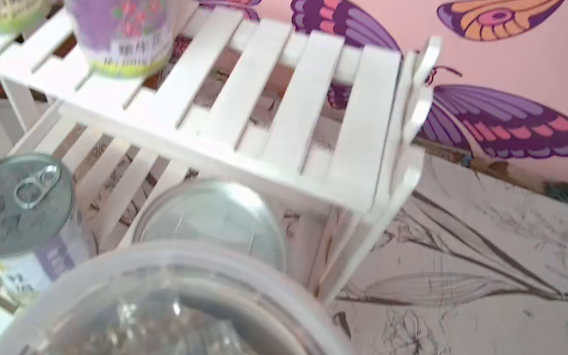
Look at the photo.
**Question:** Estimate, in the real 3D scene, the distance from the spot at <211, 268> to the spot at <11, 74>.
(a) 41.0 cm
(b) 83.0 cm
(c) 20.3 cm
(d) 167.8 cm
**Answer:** c

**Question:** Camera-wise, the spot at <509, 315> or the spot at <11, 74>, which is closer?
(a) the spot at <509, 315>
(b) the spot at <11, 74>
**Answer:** b

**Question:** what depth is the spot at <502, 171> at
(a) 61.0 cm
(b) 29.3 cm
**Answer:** a

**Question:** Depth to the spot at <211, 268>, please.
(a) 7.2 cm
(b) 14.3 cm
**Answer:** a

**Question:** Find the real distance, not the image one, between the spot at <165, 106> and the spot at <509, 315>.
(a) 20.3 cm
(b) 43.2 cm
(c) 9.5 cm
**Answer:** b

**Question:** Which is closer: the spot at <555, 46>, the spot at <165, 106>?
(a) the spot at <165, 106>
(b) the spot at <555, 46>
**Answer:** a

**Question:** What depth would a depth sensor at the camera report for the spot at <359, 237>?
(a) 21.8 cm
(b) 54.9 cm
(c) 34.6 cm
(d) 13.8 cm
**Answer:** a

